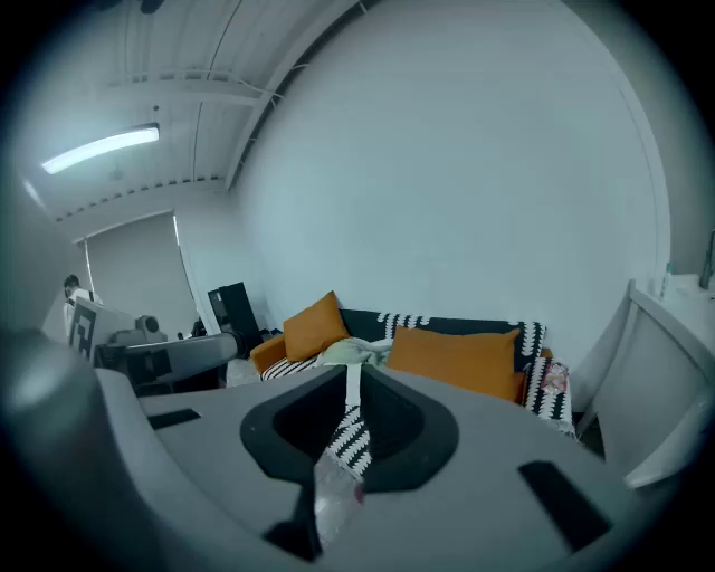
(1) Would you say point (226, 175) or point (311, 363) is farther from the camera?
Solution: point (226, 175)
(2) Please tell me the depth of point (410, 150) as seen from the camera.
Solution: 615 mm
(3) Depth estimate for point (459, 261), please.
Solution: 647 mm
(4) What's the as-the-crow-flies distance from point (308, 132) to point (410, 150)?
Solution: 841 mm
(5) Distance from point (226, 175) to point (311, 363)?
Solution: 3068 mm
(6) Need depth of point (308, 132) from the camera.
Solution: 946 mm
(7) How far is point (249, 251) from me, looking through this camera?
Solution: 2452 mm
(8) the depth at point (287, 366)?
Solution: 1078 mm
